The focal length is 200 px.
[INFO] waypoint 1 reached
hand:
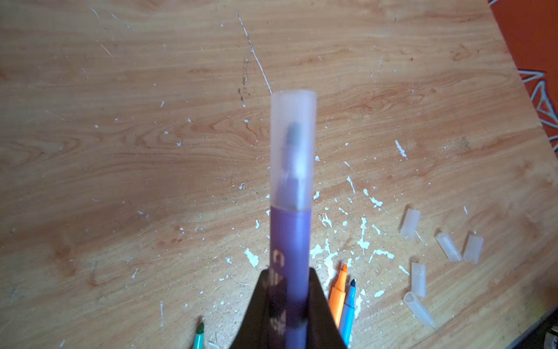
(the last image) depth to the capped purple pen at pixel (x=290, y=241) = 68 mm
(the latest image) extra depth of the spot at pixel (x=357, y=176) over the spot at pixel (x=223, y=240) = 57 mm
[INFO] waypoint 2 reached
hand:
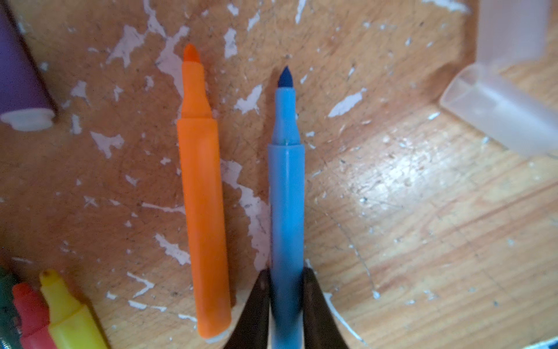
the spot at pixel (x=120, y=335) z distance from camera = 117 mm
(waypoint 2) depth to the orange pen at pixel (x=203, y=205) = 82 mm
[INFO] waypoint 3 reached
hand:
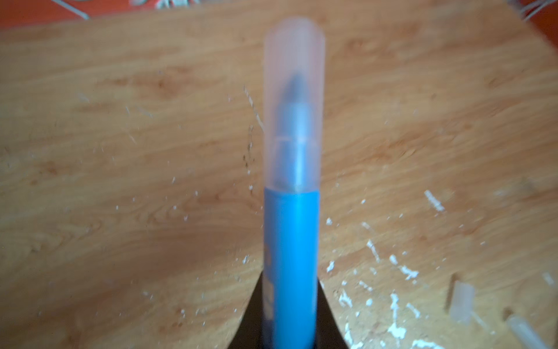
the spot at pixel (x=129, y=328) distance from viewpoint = 187 mm
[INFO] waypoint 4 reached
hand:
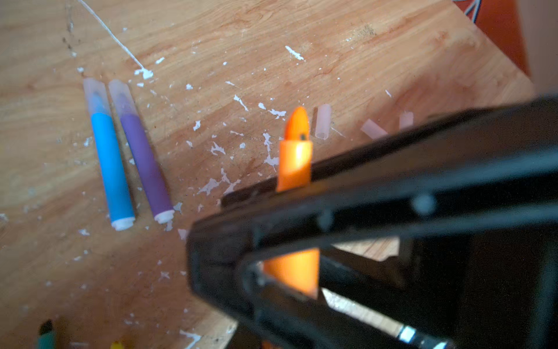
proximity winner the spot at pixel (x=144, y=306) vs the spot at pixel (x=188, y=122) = The spot at pixel (x=144, y=306)
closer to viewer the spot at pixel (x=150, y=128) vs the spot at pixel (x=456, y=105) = The spot at pixel (x=150, y=128)
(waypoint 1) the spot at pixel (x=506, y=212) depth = 328 mm
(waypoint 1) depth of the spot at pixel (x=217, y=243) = 208 mm
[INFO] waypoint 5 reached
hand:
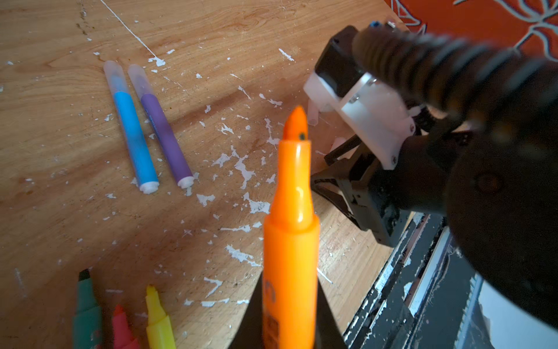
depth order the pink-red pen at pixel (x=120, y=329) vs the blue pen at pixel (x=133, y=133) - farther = The blue pen
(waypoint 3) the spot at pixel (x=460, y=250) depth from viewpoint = 228 mm
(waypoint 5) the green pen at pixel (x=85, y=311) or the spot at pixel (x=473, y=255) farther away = The green pen at pixel (x=85, y=311)
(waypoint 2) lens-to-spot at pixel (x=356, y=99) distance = 80 mm
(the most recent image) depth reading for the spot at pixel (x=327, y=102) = 147 mm
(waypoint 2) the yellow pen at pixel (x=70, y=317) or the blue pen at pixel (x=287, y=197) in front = The blue pen
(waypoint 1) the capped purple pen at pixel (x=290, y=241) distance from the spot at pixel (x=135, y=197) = 200 mm
